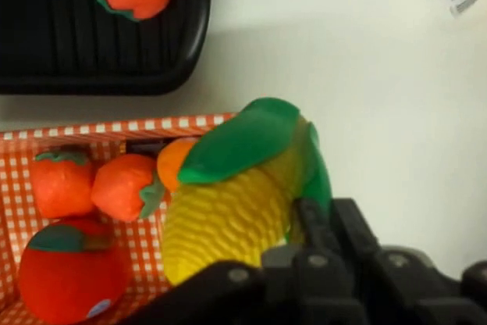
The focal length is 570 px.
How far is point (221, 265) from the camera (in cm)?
12.3
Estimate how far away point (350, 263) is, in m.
0.137
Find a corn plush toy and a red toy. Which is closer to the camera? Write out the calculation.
Corn plush toy: at (254, 166), depth ≈ 17.6 cm
Red toy: at (73, 281), depth ≈ 40.4 cm
Compare the depths: 17.6 < 40.4
Closer to the camera: corn plush toy
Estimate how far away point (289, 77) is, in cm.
41.6
